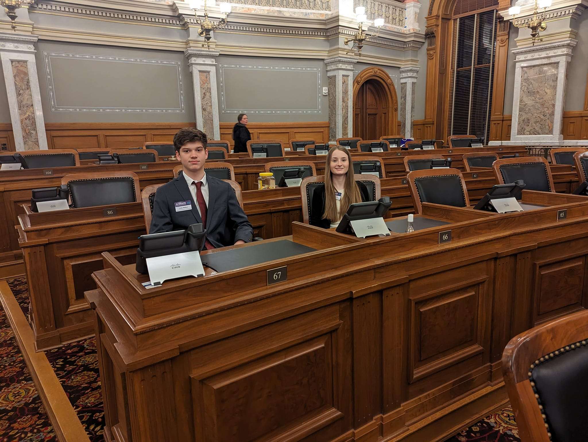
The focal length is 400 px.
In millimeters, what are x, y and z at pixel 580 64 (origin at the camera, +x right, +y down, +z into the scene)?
(5518, -3011, 7699)

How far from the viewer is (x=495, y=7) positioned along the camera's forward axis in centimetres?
927

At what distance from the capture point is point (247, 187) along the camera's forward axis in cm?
445

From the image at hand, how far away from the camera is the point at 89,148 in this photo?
6895 millimetres

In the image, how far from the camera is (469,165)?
4660 mm

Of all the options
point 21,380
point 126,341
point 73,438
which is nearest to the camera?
point 126,341

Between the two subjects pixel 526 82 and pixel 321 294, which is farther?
pixel 526 82

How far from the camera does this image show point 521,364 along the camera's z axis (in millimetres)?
635

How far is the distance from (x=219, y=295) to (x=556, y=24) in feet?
30.1

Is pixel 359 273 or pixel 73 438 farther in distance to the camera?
pixel 73 438

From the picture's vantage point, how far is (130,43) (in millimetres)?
7402

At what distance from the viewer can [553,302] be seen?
1954mm

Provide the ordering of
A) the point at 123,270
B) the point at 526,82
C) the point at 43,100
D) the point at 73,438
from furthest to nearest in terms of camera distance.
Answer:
the point at 526,82
the point at 43,100
the point at 73,438
the point at 123,270

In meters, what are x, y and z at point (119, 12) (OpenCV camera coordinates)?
(-3.14, -3.77, 7.21)

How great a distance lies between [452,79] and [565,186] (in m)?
7.25

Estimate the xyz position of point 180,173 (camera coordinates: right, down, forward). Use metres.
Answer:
(-0.61, -0.26, 2.17)

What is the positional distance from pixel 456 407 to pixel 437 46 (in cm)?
1071

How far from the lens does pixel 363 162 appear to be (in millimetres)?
3631

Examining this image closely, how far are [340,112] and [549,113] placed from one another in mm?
4221

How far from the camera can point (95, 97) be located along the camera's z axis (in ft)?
24.0

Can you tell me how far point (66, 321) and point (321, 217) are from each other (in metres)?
1.65

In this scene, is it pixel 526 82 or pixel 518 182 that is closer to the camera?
pixel 518 182

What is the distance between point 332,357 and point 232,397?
1.18 feet
